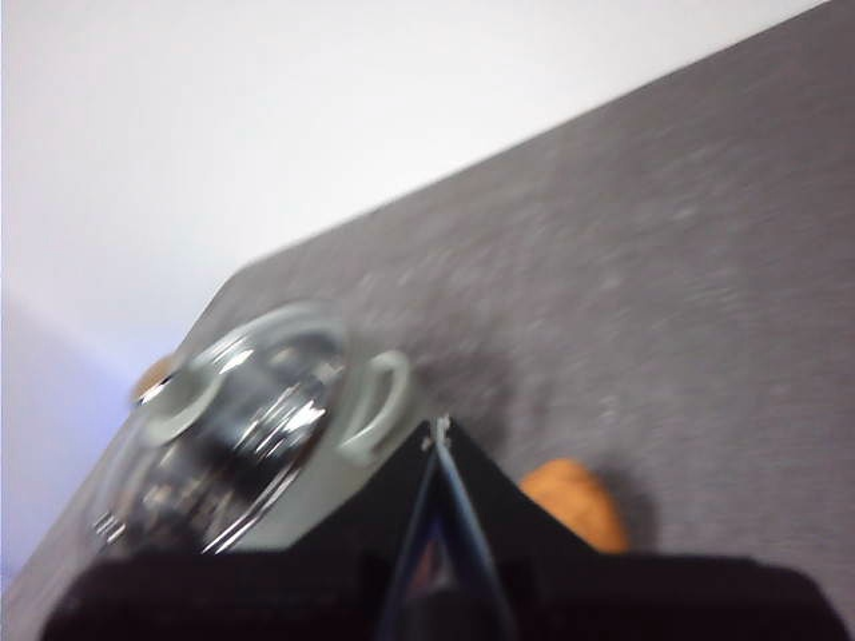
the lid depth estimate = 49.4 cm
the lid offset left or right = left 17.4 cm
